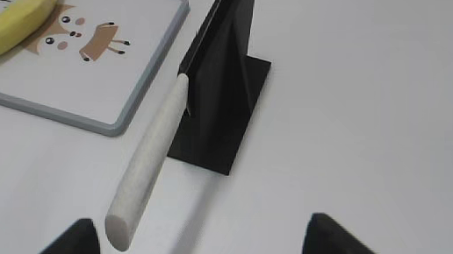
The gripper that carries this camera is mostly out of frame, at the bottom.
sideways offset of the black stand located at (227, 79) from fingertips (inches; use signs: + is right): 1.1
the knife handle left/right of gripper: left
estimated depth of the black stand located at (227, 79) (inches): 15.7
